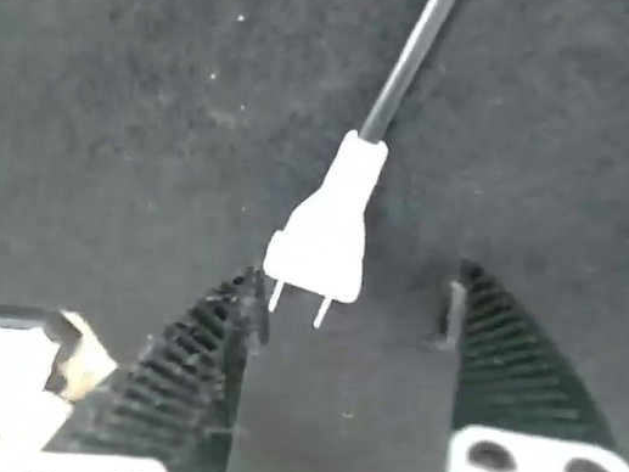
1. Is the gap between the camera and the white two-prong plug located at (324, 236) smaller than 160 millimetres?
Yes.
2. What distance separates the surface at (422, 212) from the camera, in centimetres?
Maybe 13.2 centimetres.
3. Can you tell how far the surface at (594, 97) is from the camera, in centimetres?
11.1 centimetres, roughly.
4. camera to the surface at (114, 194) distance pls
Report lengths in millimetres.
About 141 millimetres from the camera.
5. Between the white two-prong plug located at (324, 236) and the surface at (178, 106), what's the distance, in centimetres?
Best guess: 4.4 centimetres.
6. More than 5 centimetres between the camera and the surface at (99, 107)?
Yes.
